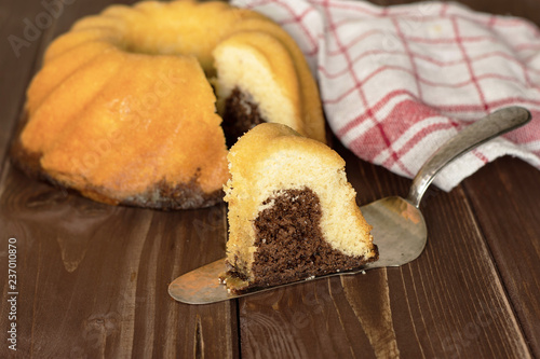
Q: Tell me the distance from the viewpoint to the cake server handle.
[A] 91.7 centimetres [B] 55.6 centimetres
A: [B] 55.6 centimetres
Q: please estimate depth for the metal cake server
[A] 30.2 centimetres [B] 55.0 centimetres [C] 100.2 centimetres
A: [B] 55.0 centimetres
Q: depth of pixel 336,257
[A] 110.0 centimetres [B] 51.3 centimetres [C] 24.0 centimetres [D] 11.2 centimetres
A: [B] 51.3 centimetres
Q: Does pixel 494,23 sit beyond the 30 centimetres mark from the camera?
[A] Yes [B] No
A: [A] Yes
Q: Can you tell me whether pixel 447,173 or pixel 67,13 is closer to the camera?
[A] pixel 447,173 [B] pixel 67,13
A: [A] pixel 447,173
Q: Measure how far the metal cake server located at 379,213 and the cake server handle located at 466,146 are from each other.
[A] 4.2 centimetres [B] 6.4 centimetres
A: [B] 6.4 centimetres
